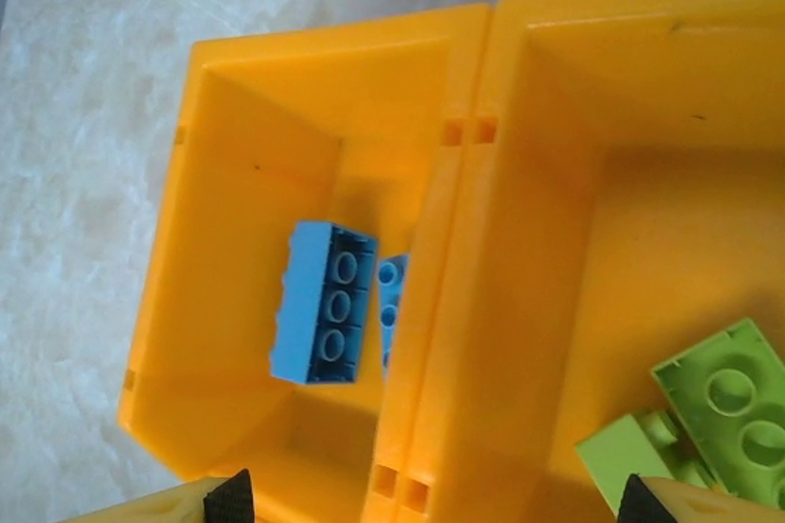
[request] Drawing a vertical divider line midway between the lime green brick at column 752, row 423 and the small blue brick at column 331, row 266, which side of it is the small blue brick at column 331, row 266 on, right or left?
[reply] Left
[request] Suppose the frame were flipped horizontally; would the small blue brick at column 331, row 266 then be rightward of the lime green brick at column 752, row 423?
[reply] Yes
